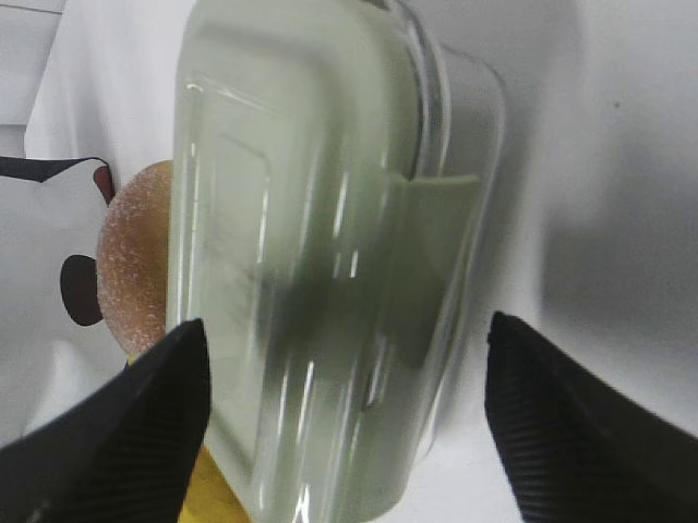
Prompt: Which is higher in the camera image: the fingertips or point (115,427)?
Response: The fingertips.

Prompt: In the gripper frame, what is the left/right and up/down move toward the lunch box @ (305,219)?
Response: 0.3 inches left; 1.2 inches up.

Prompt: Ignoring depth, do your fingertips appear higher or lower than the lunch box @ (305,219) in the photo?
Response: Lower.

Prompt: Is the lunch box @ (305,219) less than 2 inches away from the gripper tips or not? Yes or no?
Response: Yes.

